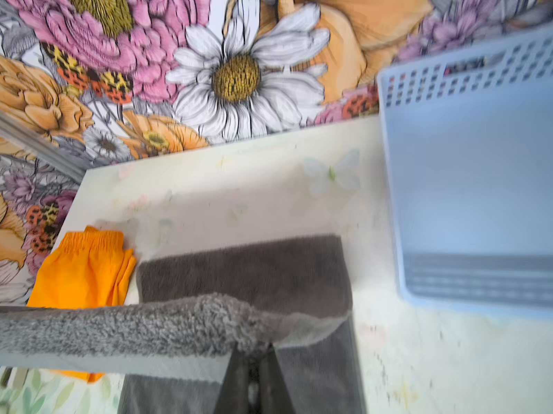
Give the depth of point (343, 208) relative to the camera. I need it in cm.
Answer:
Approximately 40.8 cm.
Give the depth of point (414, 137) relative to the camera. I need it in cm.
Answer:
Approximately 41.8 cm.
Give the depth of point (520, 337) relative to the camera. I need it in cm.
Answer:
Approximately 28.5 cm.
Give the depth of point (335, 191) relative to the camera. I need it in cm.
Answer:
Approximately 42.6 cm.
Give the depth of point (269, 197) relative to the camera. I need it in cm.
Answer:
Approximately 46.1 cm.
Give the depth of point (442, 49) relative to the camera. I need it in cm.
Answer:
Approximately 38.7 cm.
